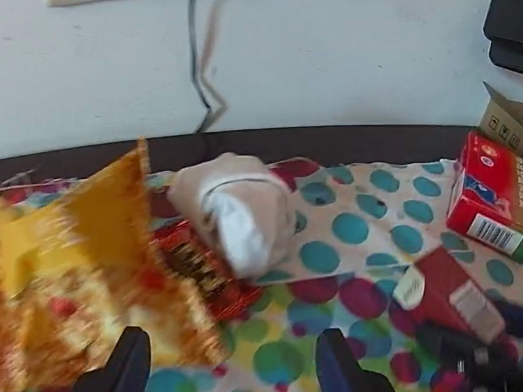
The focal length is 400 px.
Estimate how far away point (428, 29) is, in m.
0.294
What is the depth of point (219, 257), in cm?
20.2
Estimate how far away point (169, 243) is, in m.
0.217
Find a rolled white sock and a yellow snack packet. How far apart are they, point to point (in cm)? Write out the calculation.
Rolled white sock: pixel (245, 213), depth: about 18.5 cm
Yellow snack packet: pixel (69, 281), depth: about 15.7 cm
Offset in the image plane: about 8.0 cm
Depth offset = 18.5 - 15.7 = 2.8 cm
Distance = sqrt(offset in the image plane^2 + depth offset^2) = sqrt(8.0^2 + 2.8^2) = 8.5 cm
